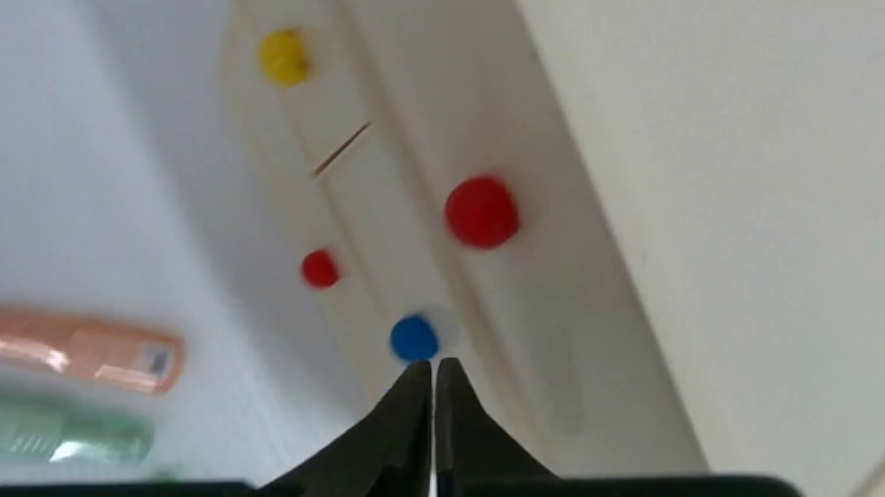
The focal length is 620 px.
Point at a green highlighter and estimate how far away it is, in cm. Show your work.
Location: (0, 422)
Edge pixels: (51, 461), (53, 397)
Span in the image = √((53 - 51)² + (461 - 397)²) = 64 px
Physical span ≈ 2.8 cm
Depth = focal length × physical span / span in the image = 620 × 2.8 / 64 = 27.1 cm
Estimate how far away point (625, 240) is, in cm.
12.7
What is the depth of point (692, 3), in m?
0.142
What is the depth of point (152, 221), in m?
0.303
